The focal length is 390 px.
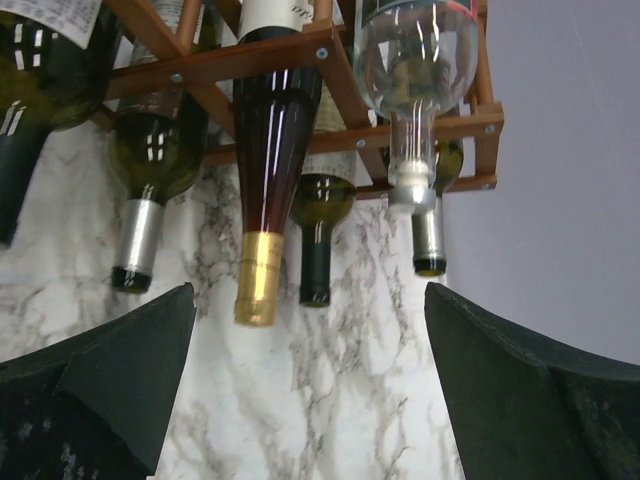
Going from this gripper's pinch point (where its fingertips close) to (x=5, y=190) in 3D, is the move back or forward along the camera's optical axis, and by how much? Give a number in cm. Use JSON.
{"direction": "forward", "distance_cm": 5.4}

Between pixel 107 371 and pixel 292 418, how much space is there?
0.345 m

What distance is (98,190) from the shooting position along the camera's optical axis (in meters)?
0.373

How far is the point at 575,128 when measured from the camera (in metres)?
0.427

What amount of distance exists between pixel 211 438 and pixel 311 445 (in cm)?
10.4

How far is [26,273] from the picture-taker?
1.073 feet

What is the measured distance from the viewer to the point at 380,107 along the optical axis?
0.975ft

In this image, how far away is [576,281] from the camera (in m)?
0.414

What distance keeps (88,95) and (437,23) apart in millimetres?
230

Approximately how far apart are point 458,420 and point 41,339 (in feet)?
1.124

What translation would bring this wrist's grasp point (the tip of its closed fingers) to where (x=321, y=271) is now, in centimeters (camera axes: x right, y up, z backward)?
(0.4, -0.6, -20.7)

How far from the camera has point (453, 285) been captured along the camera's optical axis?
1.836ft

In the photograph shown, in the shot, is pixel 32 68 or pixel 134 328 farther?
pixel 32 68

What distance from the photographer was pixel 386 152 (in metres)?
0.377

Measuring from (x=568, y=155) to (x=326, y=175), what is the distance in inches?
10.99

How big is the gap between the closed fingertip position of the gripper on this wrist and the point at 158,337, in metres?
0.055

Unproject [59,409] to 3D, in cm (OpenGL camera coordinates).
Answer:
(-5.1, -3.2, -7.5)

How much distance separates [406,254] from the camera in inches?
21.28

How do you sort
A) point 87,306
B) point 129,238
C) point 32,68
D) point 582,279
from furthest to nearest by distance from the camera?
point 582,279, point 87,306, point 129,238, point 32,68

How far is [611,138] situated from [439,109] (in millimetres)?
234

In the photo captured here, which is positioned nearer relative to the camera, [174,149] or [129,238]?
[129,238]

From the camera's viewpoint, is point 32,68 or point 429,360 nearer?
point 32,68

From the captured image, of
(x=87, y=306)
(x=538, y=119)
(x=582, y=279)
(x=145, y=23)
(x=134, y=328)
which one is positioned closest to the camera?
(x=134, y=328)

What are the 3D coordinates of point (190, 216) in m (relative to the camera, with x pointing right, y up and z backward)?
(-0.139, 0.028, -0.409)

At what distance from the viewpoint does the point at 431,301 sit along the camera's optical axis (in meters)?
0.139

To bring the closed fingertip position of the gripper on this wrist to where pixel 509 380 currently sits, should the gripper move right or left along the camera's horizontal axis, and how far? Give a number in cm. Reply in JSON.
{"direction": "right", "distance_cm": 4.4}

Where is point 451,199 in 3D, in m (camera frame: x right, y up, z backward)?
(0.189, 0.064, -0.575)
